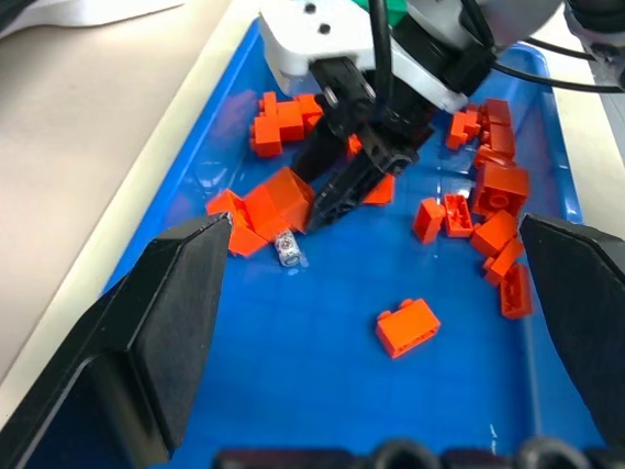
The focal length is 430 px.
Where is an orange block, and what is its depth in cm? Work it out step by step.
Pixel: (405, 328)
Edge pixels: (380, 340), (431, 310)
Size in the image = √((431 − 380)² + (340 − 310)²) = 59 px
True size ≈ 3.3 cm
Depth = focal length × true size / size in the image = 430 × 3.3 / 59 = 24.1 cm
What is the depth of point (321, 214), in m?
0.259
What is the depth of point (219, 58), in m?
0.399
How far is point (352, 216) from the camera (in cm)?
29.1
